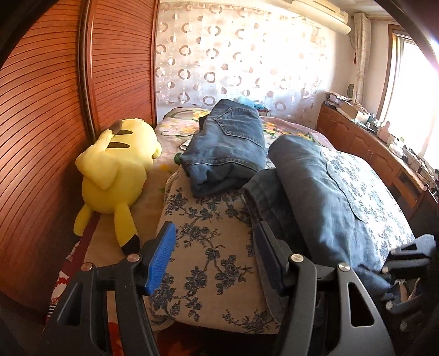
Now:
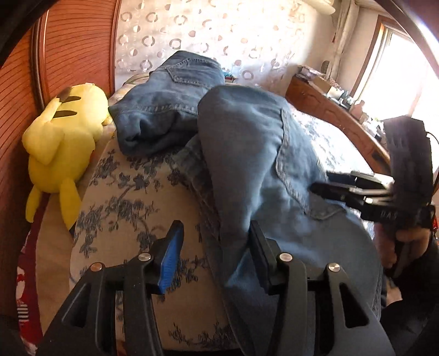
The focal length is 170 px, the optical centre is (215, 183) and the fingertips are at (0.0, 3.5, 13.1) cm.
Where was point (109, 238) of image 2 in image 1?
[184, 252]
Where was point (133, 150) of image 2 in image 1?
[199, 191]
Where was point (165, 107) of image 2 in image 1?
[223, 160]
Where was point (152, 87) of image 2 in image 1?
[210, 141]
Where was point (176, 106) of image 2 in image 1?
[231, 160]
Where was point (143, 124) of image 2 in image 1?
[208, 172]
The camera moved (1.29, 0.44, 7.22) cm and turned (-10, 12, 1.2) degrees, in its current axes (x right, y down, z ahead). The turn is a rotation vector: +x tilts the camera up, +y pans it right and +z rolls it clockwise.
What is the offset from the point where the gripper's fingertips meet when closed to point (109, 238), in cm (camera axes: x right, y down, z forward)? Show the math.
In image 1: (184, 252)
Lens distortion: too large to triangulate
Depth ≈ 11.7 cm
Right of the camera ≈ -9.0 cm
Down from the camera ≈ 4.7 cm
From the fingertips = (right, down, depth) - fingertips = (-9.0, 4.7, 11.7) - (0.0, 3.5, 13.1) = (-9.0, 1.2, -1.4) cm
Between the fingers? no
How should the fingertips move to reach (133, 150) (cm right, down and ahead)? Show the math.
In image 1: (199, 191)
Lens distortion: too large to triangulate
Depth ≈ 15.8 cm
Right of the camera ≈ -8.5 cm
Down from the camera ≈ -3.4 cm
From the fingertips = (right, down, depth) - fingertips = (-8.5, -3.4, 15.8) - (0.0, 3.5, 13.1) = (-8.5, -6.9, 2.7) cm
Between the fingers? no
